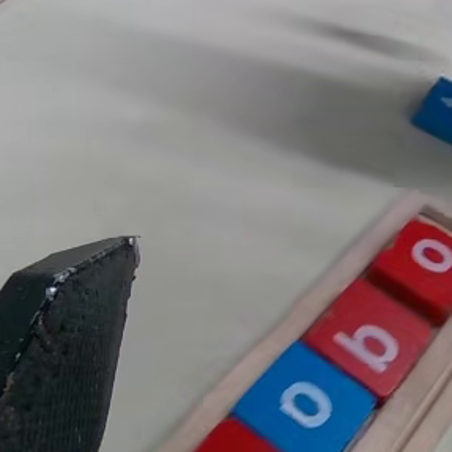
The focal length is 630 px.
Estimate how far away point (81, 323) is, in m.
0.080
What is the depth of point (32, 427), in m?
0.066
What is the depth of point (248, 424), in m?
0.169
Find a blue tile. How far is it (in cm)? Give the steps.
Pixel: (304, 405)
Edge pixels: (264, 374), (351, 442)
Size in pixels = √((351 − 264)² + (442 − 374)²) = 110 px
Physical size ≈ 3.1 cm
Distance = focal length × physical size ÷ size in pixels = 630 × 3.1 ÷ 110 = 17.8 cm
